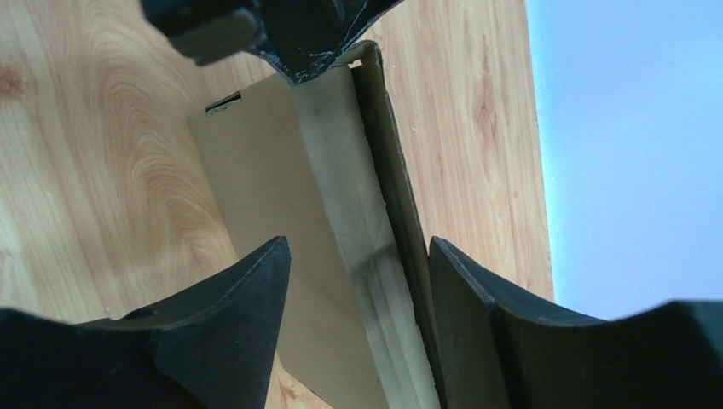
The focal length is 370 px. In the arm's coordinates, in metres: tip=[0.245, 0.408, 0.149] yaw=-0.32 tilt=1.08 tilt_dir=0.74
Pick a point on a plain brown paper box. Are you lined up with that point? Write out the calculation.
Plain brown paper box: pixel (262, 181)
Going straight down, the gripper lands at: (343, 246)
Gap right in the picture ≈ -0.013 m
Gap up in the picture ≈ 0.028 m
Picture right, in the arm's axes = (cos(yaw), sin(yaw)) = (cos(-0.32), sin(-0.32)) = (0.949, -0.315)
Picture up, in the arm's axes = (-sin(yaw), cos(yaw)) = (0.315, 0.949)
Move = gap right × picture right + gap up × picture up = -0.013 × (0.949, -0.315) + 0.028 × (0.315, 0.949) = (-0.004, 0.031) m
Target = tip + move = (0.245, 0.408) + (-0.004, 0.031) = (0.241, 0.439) m
Length of the move = √((-0.004)² + 0.031²) = 0.031 m
Lined up (within 0.02 m)? 0.031 ≥ 0.02, so no
